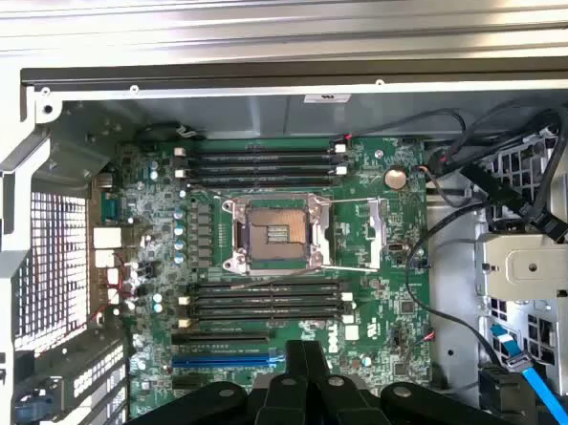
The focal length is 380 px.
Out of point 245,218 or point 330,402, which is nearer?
point 330,402

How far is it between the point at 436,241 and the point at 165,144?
27.7cm

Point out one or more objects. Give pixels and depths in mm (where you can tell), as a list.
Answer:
- green motherboard [371,265]
- processor socket [273,235]: 355 mm

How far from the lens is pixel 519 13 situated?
1.214ft

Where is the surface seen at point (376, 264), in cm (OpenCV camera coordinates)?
(7.5, 4.2, 31.0)

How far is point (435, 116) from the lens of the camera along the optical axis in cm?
28.8

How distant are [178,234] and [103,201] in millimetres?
75

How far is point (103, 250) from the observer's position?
1.068ft

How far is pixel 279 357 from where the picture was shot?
1.123ft

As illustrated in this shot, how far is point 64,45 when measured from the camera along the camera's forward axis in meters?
0.372

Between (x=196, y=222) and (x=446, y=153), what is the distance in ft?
0.755

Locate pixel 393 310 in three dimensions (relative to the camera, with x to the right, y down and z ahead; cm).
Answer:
(10.3, 9.3, 35.7)

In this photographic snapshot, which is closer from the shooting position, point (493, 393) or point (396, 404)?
point (396, 404)

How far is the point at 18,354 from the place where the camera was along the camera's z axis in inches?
8.18

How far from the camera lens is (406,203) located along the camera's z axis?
36.0 centimetres

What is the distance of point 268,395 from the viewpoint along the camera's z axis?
0.098 meters

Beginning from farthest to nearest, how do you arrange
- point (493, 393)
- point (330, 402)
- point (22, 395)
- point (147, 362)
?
1. point (147, 362)
2. point (493, 393)
3. point (22, 395)
4. point (330, 402)

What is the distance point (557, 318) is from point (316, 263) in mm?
188
